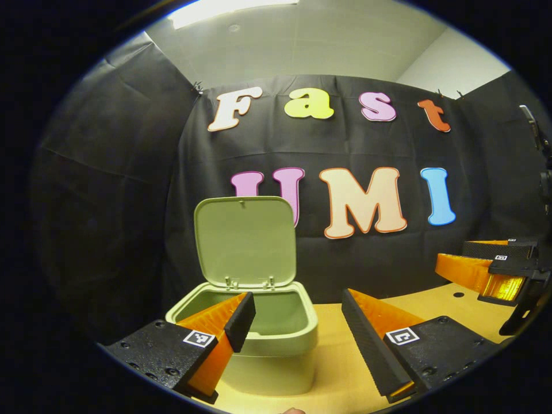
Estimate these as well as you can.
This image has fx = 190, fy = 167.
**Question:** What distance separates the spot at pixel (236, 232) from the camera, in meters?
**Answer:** About 0.349 m.

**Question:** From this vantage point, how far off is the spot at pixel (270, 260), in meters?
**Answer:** About 0.354 m.

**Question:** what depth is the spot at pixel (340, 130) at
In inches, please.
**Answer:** About 28.2 in.

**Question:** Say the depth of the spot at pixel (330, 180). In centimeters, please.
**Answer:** About 69.8 cm.

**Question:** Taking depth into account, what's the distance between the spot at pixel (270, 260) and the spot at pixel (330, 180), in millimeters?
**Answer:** About 477 mm.

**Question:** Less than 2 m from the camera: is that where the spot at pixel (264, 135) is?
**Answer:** Yes.

